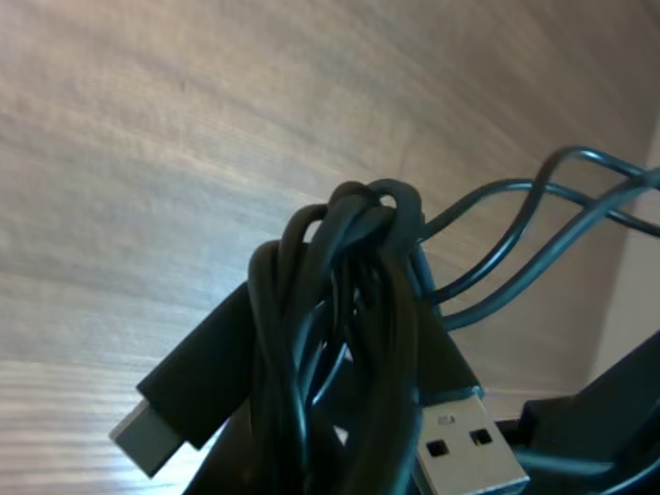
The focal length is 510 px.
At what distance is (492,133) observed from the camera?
1.648 ft

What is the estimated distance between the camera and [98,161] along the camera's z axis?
271mm

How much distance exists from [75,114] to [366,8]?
0.228m

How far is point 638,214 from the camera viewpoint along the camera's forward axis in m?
0.743

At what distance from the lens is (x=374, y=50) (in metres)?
0.389

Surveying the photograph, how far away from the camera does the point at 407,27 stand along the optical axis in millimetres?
408

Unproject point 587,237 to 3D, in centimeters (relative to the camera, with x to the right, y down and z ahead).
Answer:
(32.3, -1.3, 66.6)

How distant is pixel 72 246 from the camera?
269 mm

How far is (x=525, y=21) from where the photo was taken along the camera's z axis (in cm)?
50.8

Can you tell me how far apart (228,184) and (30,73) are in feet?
0.423

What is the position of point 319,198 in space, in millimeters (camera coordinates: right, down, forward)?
(-8, -36, 377)

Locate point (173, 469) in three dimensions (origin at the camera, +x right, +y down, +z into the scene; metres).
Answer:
(-0.106, 0.150, 0.332)

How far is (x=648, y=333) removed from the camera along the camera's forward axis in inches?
27.87

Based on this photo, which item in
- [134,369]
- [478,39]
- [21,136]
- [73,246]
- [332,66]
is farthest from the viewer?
[478,39]

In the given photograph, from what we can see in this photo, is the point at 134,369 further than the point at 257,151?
No

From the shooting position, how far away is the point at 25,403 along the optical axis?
265mm

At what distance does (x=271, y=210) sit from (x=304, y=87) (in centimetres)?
8.9

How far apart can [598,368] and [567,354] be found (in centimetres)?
9.2

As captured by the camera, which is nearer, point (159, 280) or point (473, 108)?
point (159, 280)

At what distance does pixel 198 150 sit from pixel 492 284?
356 millimetres

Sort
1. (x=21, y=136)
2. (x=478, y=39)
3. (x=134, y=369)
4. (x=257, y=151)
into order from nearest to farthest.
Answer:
(x=21, y=136) < (x=134, y=369) < (x=257, y=151) < (x=478, y=39)

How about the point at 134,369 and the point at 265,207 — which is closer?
the point at 134,369

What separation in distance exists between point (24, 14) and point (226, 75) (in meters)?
0.116
